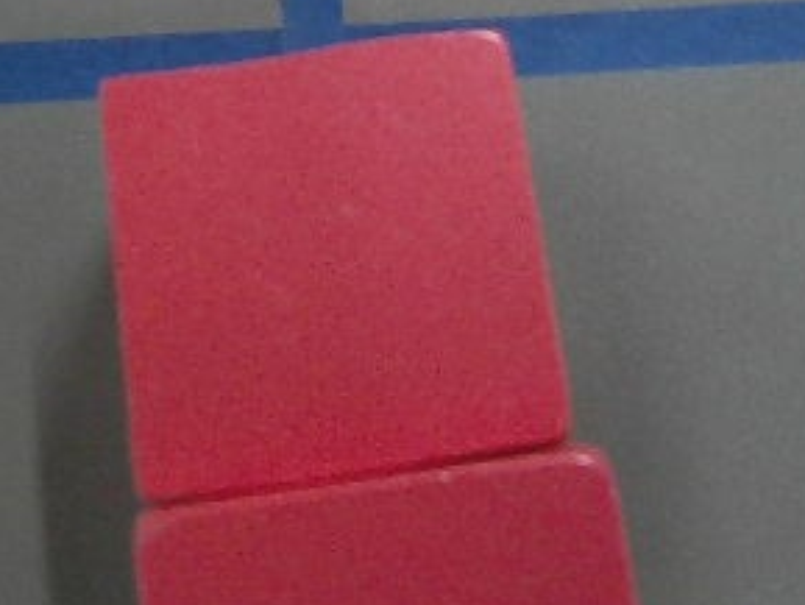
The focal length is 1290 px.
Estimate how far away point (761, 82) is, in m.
0.205
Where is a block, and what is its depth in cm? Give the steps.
Position in the image: (338, 310)
Edges: (295, 55), (357, 474)
Size in the image = √((357 − 295)² + (474 − 55)²) = 424 px
Physical size ≈ 4.9 cm
Depth = focal length × physical size ÷ size in the image = 1290 × 4.9 ÷ 424 = 14.9 cm
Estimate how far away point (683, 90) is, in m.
0.205
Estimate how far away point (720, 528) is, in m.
0.192
